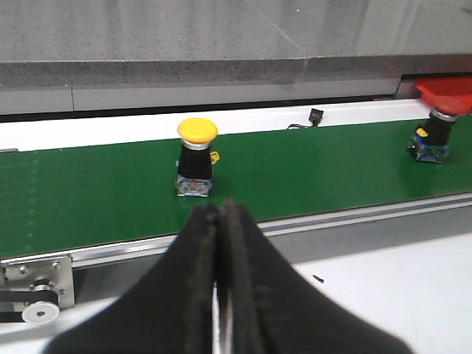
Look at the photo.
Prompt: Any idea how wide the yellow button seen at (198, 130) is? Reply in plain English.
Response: Edge to edge, the yellow button seen at (198, 130) spans 3.8 cm.

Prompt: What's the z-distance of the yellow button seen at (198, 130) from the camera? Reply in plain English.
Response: From where the picture was taken, the yellow button seen at (198, 130) is about 40.3 cm away.

